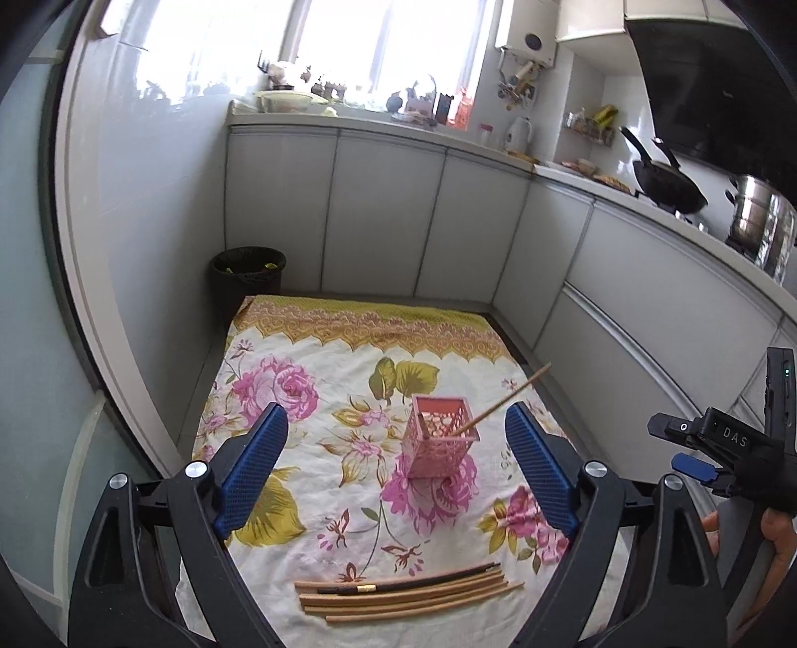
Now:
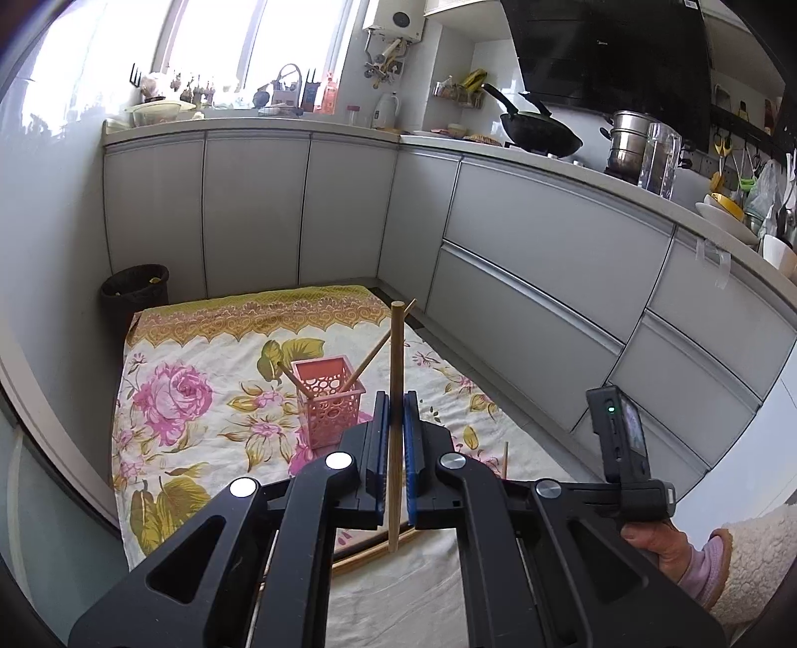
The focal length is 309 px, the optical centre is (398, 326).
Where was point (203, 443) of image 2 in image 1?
[299, 448]
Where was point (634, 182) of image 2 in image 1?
[752, 259]
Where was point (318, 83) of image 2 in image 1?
[451, 97]
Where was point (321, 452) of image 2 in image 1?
[415, 483]
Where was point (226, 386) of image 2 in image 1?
[334, 395]
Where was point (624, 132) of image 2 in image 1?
[747, 200]
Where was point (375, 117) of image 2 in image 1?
[508, 140]
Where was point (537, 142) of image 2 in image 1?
[666, 196]
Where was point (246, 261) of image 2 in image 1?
[365, 264]
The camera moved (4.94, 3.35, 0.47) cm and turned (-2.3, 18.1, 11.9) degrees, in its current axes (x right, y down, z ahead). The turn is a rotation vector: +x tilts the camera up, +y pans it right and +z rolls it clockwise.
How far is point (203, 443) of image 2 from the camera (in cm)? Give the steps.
Same point in image 1: (299, 448)
Lens distortion: too large to triangulate
Depth by eye ≈ 34.1 cm
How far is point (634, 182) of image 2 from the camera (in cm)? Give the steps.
Same point in image 1: (752, 259)
Lens distortion: too large to triangulate
Depth by eye ≈ 64.5 cm
